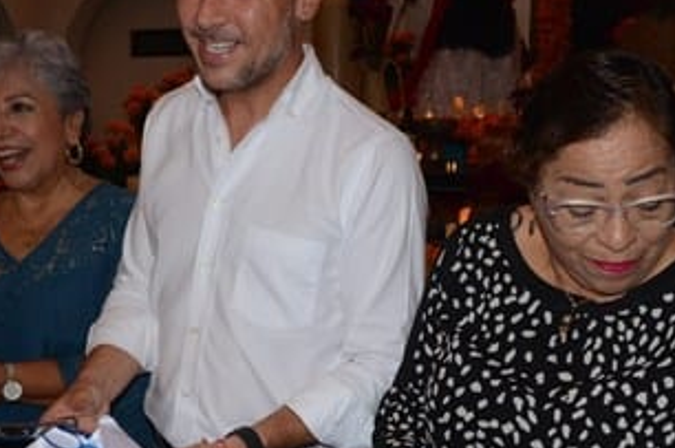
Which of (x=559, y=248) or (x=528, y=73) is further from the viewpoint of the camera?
(x=528, y=73)

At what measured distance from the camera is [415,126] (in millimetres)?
6142

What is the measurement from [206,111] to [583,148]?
2.56 feet

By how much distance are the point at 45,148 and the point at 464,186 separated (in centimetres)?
352

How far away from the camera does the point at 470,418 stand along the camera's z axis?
161 centimetres

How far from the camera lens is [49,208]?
7.89 ft

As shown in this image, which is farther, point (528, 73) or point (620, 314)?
point (528, 73)

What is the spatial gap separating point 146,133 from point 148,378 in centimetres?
48

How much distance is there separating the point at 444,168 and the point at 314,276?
4.08 m

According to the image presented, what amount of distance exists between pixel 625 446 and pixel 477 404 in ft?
0.72

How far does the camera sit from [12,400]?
2.15 metres

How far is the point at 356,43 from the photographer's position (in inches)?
301

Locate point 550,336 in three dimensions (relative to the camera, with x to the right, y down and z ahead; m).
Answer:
(0.31, 0.16, 1.60)

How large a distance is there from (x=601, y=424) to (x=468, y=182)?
4050 millimetres

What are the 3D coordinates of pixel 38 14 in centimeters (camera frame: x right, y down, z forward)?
(-379, -266, 1393)

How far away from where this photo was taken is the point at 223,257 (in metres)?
1.92

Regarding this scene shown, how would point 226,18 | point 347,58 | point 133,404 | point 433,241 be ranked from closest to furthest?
point 226,18, point 133,404, point 433,241, point 347,58

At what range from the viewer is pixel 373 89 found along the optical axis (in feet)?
24.7

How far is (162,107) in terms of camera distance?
2.16 m

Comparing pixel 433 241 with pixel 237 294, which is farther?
pixel 433 241

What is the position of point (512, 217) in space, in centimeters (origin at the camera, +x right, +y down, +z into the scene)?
(28, -1, 177)

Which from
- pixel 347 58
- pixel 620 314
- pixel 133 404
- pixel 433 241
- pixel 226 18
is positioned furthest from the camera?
pixel 347 58

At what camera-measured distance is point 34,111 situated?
2.40 m
